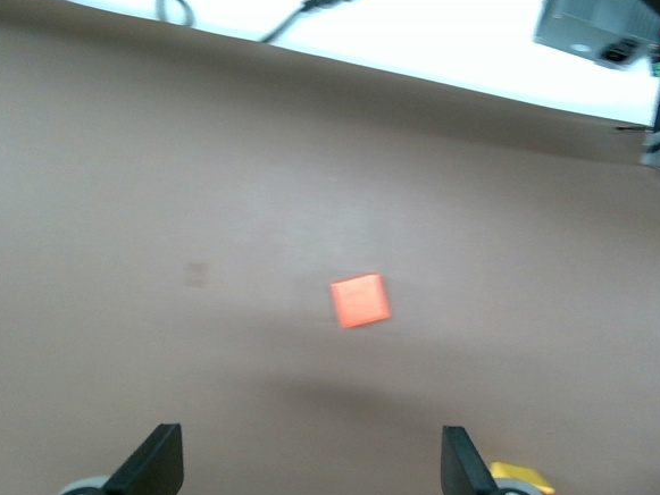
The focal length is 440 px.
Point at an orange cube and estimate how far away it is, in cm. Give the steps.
Position in the image: (358, 298)
Opposite edges: (336, 306), (384, 294)
Size in pixels = √((384 − 336)² + (306 − 294)²) = 49 px
True size ≈ 5.3 cm
Distance from the camera = focal length × true size / size in pixels = 440 × 5.3 / 49 = 47.6 cm
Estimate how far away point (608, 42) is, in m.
0.44
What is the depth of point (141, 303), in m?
0.51
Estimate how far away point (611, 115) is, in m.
0.50
